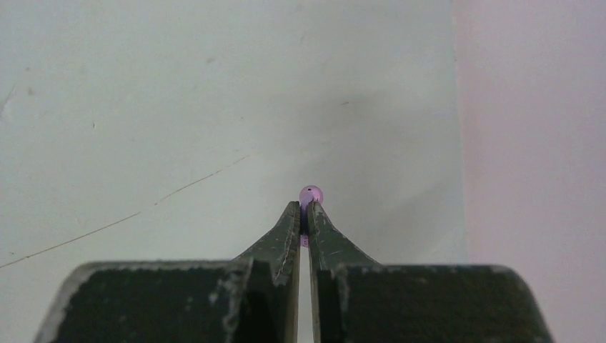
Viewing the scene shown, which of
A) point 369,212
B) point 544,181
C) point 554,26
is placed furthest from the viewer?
point 544,181

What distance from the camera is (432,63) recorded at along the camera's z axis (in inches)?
14.85

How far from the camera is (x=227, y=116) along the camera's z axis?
0.200 m

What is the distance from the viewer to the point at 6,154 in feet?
0.432

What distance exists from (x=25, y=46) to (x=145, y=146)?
0.209 ft

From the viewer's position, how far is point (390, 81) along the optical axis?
0.319 meters

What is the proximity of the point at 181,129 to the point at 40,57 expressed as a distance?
0.225 feet

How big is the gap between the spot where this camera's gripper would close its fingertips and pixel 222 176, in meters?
0.074

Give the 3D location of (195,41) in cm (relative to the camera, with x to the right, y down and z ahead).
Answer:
(-6.6, -7.9, 18.3)

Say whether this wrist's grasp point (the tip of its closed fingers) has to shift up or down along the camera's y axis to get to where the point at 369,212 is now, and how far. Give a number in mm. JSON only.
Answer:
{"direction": "down", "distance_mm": 22}

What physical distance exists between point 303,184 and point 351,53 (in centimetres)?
12.9

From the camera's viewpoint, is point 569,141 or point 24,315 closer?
point 24,315

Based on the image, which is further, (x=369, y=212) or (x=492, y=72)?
(x=492, y=72)

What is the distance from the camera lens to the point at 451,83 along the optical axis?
413 millimetres

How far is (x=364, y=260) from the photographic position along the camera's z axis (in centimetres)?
8.0

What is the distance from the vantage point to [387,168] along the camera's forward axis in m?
0.321

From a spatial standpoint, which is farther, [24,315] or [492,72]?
[492,72]

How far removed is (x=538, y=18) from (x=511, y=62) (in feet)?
0.171

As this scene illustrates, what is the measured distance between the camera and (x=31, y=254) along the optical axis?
5.45 inches

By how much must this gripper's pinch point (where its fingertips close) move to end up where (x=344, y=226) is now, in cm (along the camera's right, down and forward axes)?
(3.5, 3.2, 13.0)

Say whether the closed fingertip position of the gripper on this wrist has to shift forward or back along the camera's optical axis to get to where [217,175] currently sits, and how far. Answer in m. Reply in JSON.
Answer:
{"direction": "forward", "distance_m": 0.047}

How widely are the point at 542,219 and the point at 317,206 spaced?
41.8cm

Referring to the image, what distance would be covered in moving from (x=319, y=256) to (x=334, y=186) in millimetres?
187

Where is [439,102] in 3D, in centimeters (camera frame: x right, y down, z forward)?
(17.2, -9.0, 39.2)

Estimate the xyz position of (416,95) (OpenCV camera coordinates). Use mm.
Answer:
(129, -90, 354)

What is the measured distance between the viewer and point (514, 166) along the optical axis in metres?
0.417

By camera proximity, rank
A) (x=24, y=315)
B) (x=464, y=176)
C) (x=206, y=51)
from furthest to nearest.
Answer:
1. (x=464, y=176)
2. (x=206, y=51)
3. (x=24, y=315)
